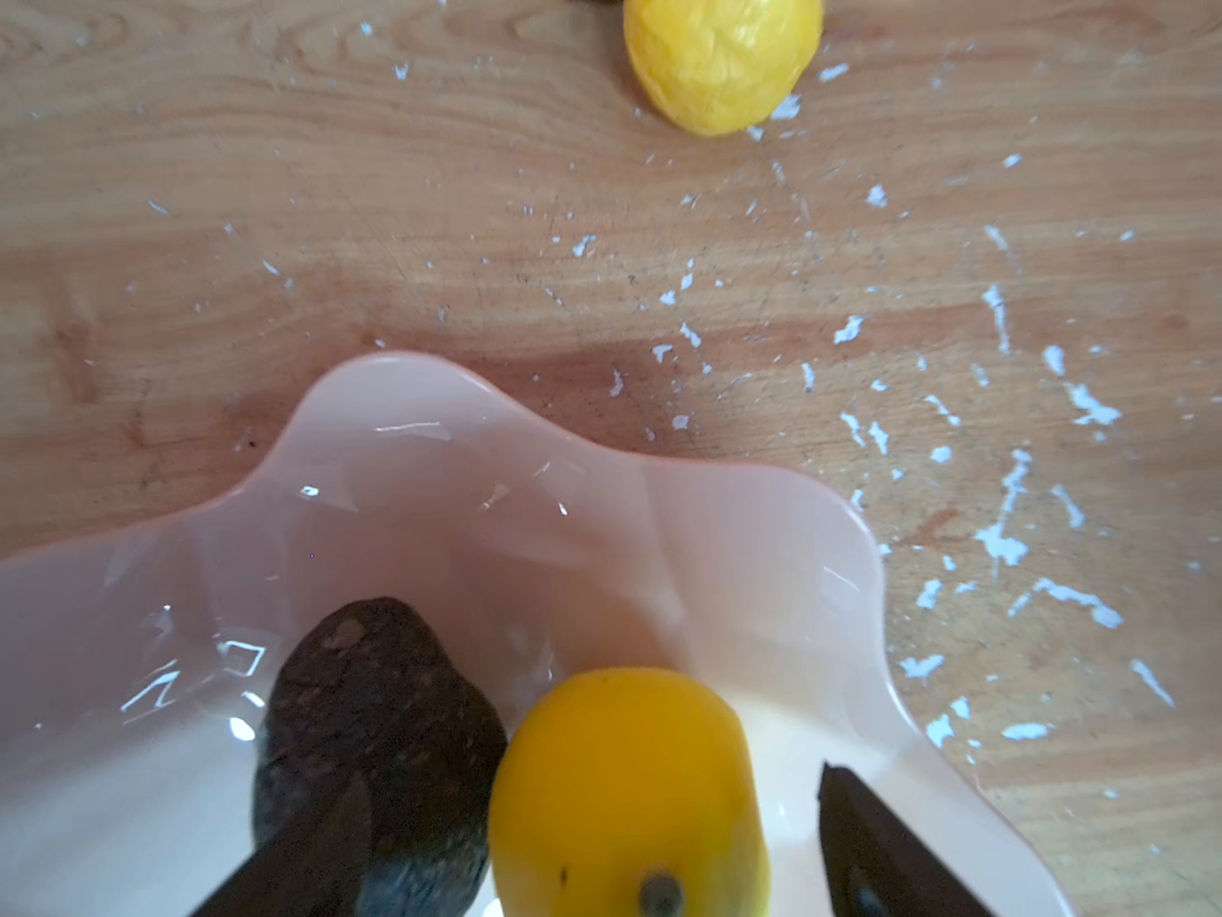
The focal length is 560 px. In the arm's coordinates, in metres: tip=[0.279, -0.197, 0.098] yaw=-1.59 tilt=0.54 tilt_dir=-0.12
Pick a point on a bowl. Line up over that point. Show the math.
Bowl: at (452, 517)
Going straight down, the gripper lands at: (583, 799)
Offset right in the picture ≈ -0.030 m
Offset up in the picture ≈ 0.045 m
Picture right, in the arm's axes = (cos(yaw), sin(yaw)) = (cos(-1.59), sin(-1.59)) = (-0.019, -1.000)
Picture up, in the arm's axes = (-sin(yaw), cos(yaw)) = (1.000, -0.019)
Move = offset right × picture right + offset up × picture up = -0.030 × (-0.019, -1.000) + 0.045 × (1.000, -0.019) = (0.046, 0.029) m
Goal = tip + move = (0.279, -0.197) + (0.046, 0.029) = (0.325, -0.168) m
Distance to move = √(0.046² + 0.029²) = 0.054 m
Already lined up (within 0.02 m)? 0.054 ≥ 0.02, so no
